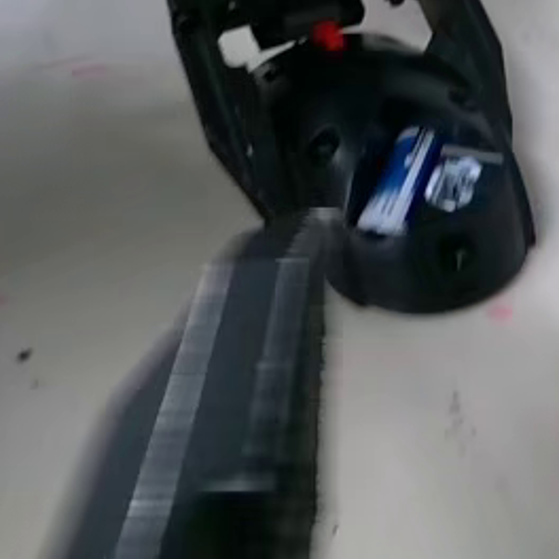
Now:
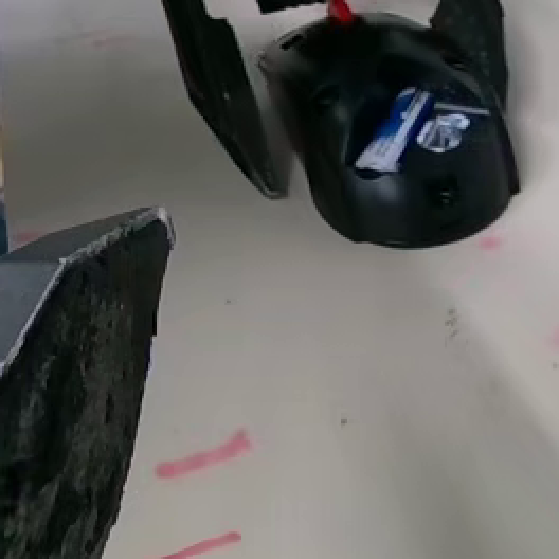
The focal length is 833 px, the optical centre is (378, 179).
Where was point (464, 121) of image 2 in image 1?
[475, 170]
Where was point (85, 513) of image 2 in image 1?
on the gripper
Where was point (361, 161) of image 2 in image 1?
[364, 221]
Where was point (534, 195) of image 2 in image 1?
[552, 250]
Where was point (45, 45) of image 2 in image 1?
[18, 74]
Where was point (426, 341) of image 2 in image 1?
[429, 431]
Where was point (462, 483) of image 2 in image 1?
out of view
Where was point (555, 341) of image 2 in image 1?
out of view
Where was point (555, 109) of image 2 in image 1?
out of view
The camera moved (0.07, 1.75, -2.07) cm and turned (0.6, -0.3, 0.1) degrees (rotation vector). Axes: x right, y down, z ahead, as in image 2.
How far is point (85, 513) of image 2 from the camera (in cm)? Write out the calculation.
In image 1: it moves with the camera, so can't triangulate
Depth by eye ≈ 7.3 cm
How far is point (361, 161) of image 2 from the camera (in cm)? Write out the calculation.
In image 1: (364, 221)
Lens distortion: small
Corrected for the turn = (364, 221) rotated by (-0.6, 0.3, -0.1) degrees = (368, 230)
Shift in y = 230 - 161 = 69 px
Pixels from centre = 230 - 179 = 51 px
Depth = (focal length · move down - pixels from centre · move ahead) / shift = (833 · 1.75 - 51 · (-2.07)) / 69 = (1457.75 - (-105.57)) / 69 = 1563.32 / 69 = 22.7 cm
